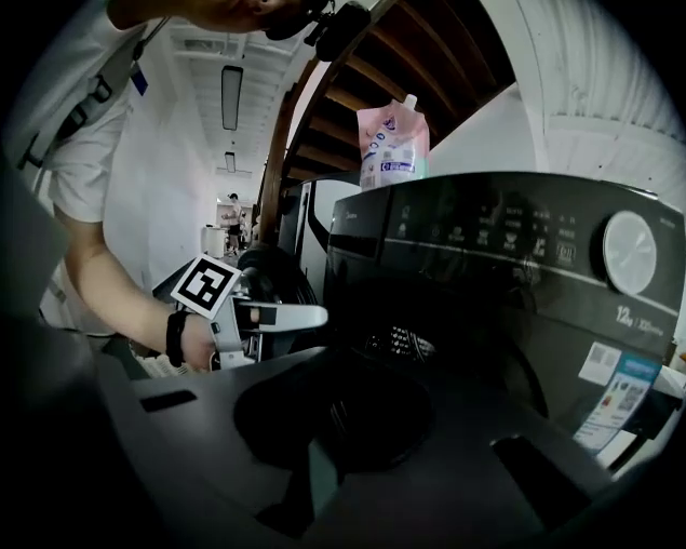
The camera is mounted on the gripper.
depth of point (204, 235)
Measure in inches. 128 inches
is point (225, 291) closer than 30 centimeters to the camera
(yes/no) yes
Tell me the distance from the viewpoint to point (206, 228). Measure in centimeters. 318 centimeters
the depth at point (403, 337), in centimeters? 24 centimeters
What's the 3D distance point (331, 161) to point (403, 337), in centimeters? 169 centimeters
